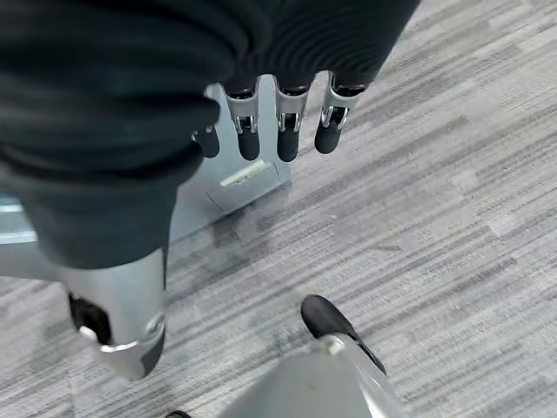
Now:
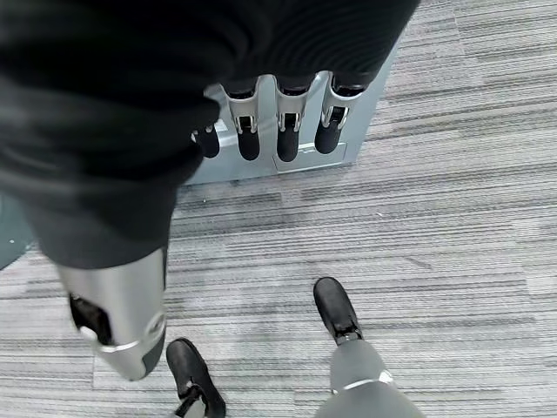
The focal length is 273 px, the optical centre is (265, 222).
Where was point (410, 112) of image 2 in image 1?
hidden
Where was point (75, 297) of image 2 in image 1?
on the gripper
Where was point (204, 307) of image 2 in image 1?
[195, 386]
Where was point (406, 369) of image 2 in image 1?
[423, 362]
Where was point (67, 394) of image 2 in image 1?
out of view
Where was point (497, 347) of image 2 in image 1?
[495, 301]
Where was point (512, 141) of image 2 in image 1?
[417, 113]
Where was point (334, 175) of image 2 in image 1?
[279, 197]
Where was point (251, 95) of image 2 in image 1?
on the gripper
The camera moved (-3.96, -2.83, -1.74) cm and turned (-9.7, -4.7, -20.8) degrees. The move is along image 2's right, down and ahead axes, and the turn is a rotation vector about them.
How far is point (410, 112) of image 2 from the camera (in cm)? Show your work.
Match in image 1: hidden, so can't triangulate
Estimated depth ≈ 59.9 cm
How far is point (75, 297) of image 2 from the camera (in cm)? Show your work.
Match in image 1: it moves with the camera, so can't triangulate
Estimated depth ≈ 7.4 cm
